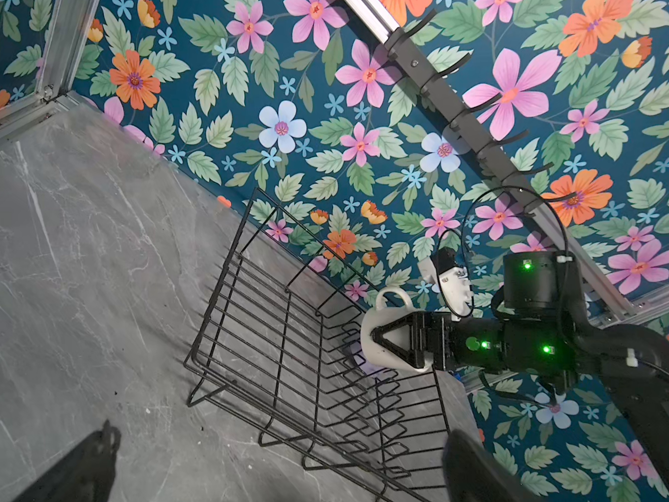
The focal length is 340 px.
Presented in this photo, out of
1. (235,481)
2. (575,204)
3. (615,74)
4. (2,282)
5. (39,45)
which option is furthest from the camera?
(575,204)

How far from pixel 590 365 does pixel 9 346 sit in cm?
55.1

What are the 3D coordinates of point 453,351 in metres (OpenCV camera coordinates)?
(0.140, 0.117, 0.437)

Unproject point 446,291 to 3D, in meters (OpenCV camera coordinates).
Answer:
(0.136, 0.049, 0.449)

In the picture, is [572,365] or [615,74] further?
[615,74]

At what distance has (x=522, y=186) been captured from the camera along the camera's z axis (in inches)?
25.94

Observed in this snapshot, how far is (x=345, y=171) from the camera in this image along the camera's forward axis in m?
0.670

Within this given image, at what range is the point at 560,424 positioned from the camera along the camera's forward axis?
2.838 feet

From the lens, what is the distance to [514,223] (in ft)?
2.486

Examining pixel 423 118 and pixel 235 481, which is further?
pixel 423 118

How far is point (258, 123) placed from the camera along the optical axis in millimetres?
602

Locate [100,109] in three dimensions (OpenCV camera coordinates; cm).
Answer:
(-43.4, -24.5, 56.3)

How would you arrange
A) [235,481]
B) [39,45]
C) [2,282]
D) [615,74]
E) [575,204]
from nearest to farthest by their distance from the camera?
1. [2,282]
2. [235,481]
3. [39,45]
4. [615,74]
5. [575,204]

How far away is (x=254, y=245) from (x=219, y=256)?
0.101m

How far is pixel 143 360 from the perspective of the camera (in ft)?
1.196

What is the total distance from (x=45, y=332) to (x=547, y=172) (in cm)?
80.6

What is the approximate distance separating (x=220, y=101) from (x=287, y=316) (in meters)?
0.379

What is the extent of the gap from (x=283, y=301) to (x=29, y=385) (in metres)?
0.398

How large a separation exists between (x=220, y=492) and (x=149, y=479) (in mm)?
83

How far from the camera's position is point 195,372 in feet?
1.256

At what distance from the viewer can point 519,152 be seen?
659mm

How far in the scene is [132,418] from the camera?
323 mm

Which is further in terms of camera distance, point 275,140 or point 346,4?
point 275,140
